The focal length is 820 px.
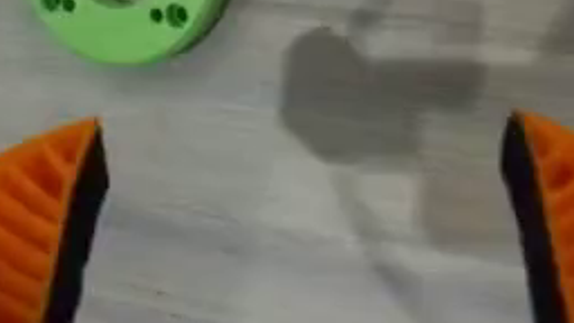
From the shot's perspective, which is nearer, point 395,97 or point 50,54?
point 395,97

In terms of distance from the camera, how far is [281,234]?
14.51 inches

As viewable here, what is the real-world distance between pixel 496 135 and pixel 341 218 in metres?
0.075

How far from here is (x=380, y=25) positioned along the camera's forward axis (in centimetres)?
33.2

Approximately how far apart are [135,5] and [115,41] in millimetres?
18

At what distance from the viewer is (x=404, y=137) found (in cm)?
34.2

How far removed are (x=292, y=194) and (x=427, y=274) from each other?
0.067 meters

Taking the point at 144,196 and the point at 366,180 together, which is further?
the point at 144,196

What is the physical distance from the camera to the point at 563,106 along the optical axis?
0.321 meters

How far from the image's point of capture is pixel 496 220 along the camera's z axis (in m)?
0.341

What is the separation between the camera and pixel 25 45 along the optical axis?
1.241ft

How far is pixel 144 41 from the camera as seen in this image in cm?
34.0

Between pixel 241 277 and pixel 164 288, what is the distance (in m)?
0.039

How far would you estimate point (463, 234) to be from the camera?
13.64 inches

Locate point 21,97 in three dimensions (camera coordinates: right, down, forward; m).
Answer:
(-0.126, -0.030, 0.386)

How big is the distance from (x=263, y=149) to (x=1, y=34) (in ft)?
0.446

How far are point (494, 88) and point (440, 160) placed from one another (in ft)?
0.122

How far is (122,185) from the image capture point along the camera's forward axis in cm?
38.3

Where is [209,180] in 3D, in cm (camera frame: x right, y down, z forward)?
(-3.5, 0.8, 37.1)

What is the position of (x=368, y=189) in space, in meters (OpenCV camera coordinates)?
(0.035, 0.012, 0.352)
